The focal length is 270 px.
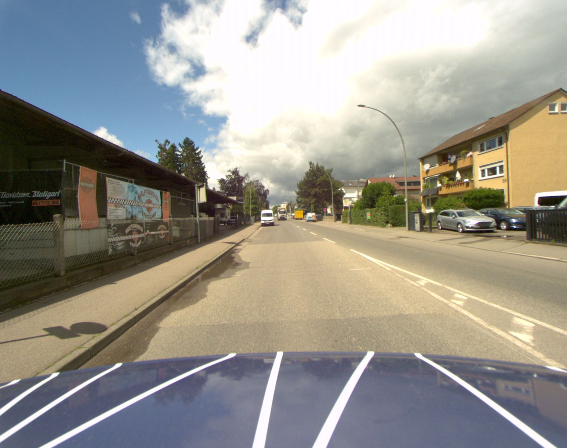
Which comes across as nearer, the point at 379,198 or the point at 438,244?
the point at 438,244

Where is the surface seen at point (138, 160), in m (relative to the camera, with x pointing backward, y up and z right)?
(-11.65, 2.78, -6.39)

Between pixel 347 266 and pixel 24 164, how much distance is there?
12670 mm

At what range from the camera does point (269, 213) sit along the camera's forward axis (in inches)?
1693

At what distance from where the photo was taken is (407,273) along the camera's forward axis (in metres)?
7.27

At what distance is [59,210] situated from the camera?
22.2ft

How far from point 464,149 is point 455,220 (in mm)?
20855

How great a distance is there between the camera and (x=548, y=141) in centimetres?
2526

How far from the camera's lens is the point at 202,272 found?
806 centimetres

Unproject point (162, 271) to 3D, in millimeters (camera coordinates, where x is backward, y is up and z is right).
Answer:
(-8065, -1412, -3653)

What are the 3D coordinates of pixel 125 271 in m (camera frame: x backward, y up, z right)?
(-7.78, -1.38, -4.60)

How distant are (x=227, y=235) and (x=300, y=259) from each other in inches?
540

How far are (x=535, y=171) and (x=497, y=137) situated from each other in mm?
4564

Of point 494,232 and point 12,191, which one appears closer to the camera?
point 12,191

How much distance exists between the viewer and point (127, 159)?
512 inches

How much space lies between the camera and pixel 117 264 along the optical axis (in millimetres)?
7576

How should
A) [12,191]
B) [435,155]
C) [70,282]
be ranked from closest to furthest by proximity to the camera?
[70,282], [12,191], [435,155]

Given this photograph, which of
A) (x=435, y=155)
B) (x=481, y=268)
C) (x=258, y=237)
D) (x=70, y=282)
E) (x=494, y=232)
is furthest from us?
(x=435, y=155)

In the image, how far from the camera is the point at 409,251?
37.1 ft

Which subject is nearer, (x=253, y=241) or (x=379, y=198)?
(x=253, y=241)

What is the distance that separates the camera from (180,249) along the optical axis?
1233 cm

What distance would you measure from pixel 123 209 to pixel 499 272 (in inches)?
468

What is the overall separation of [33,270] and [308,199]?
5135 centimetres
